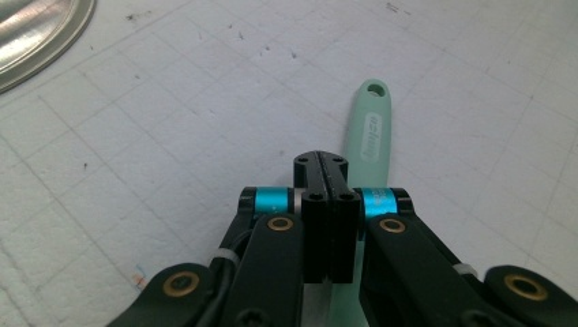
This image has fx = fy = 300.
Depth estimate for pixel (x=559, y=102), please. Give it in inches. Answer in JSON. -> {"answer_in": 5.7}
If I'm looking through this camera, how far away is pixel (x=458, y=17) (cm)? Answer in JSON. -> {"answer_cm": 17.3}
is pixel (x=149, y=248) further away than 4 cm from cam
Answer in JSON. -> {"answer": true}
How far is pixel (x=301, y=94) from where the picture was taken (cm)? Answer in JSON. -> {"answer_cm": 13.6}
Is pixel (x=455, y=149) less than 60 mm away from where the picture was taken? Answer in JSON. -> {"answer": false}
